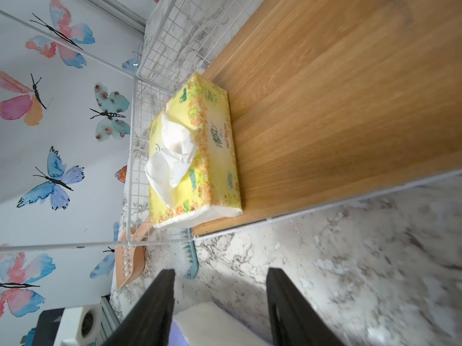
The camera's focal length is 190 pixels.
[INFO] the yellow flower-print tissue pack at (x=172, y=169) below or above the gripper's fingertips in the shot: above
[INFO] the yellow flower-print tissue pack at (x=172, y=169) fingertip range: 0.09 meters
